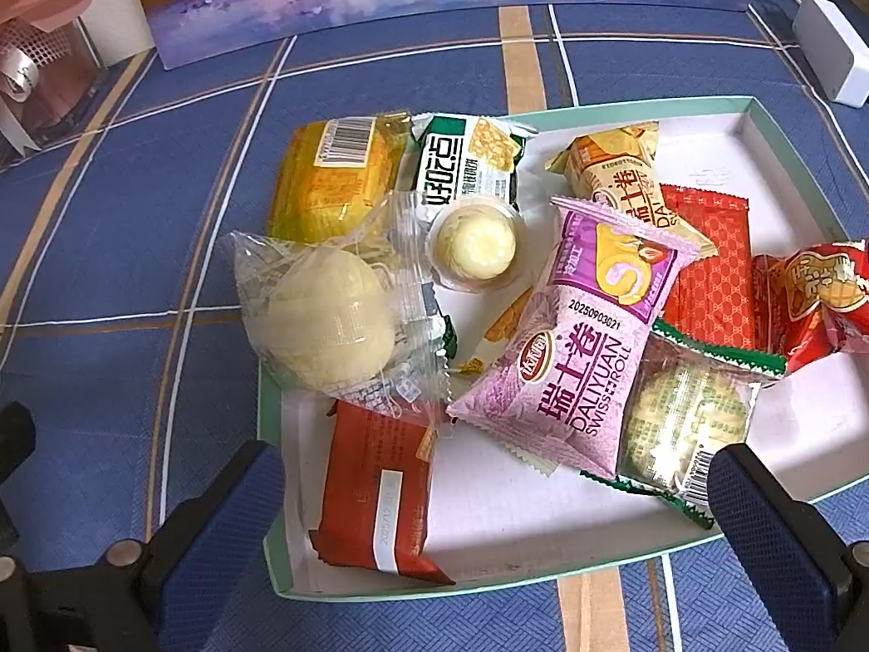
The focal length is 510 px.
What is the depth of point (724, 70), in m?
0.344
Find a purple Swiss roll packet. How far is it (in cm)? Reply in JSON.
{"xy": [581, 341], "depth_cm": 17.3}
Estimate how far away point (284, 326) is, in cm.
17.8
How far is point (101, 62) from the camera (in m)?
0.440
